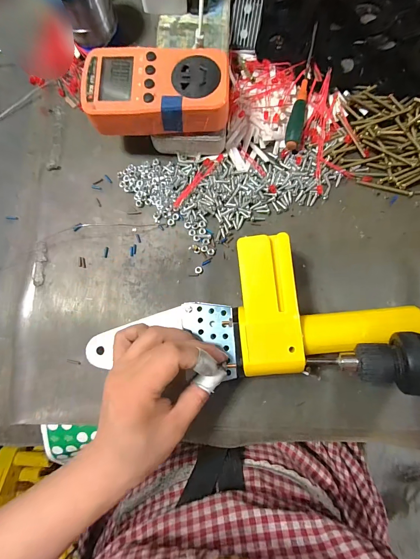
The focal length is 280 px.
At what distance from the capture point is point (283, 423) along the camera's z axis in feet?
0.849

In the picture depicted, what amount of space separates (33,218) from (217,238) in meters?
0.193

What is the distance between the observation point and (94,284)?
10.83 inches

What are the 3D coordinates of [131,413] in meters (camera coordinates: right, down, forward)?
(-0.051, 0.087, 0.180)

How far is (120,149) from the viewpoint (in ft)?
0.989

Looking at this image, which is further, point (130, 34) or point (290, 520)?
point (130, 34)

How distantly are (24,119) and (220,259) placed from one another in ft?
0.886

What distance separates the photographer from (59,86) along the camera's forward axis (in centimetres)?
31.2

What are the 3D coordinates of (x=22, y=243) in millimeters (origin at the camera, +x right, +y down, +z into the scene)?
(-189, -36, 281)

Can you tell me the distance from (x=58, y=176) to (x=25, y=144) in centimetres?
5.3

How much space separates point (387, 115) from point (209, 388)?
328mm

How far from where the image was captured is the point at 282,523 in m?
0.225

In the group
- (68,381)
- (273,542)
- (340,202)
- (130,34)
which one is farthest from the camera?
(130,34)

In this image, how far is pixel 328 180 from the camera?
0.950ft

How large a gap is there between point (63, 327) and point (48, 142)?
20.1 cm

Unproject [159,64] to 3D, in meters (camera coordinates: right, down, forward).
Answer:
(-0.044, -0.187, 0.242)

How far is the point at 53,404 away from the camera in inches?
10.02

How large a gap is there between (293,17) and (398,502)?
4.299 ft

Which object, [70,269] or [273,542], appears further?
[70,269]

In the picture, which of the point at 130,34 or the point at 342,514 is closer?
the point at 342,514

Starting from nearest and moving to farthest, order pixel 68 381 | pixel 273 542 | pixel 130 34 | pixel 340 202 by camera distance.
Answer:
1. pixel 273 542
2. pixel 68 381
3. pixel 340 202
4. pixel 130 34

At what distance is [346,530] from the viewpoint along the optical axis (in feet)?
0.726

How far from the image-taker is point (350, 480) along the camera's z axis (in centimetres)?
32.3
